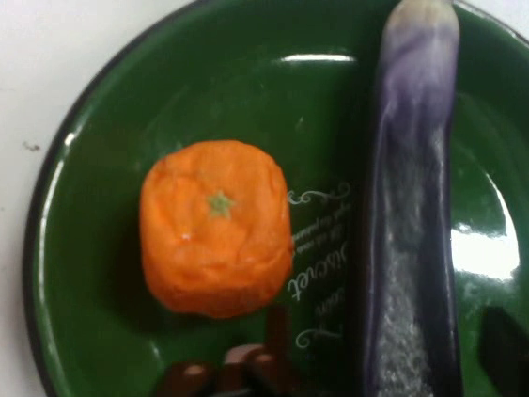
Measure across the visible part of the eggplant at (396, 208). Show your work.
Real size ~ 3.0 cm
Opposite edges: (368, 208), (449, 208)
Size in pixels = 449 - 368 = 81 px
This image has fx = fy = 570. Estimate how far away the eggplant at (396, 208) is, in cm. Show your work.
Distance = focal length * real size / size in pixels = 570 * 3.0 / 81 = 21.1 cm
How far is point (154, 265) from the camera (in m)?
0.182
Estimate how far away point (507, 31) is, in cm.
22.8
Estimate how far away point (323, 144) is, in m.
0.240
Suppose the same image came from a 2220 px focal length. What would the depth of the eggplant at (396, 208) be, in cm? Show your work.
Distance = focal length * real size / size in pixels = 2220 * 3.0 / 81 = 82.2 cm
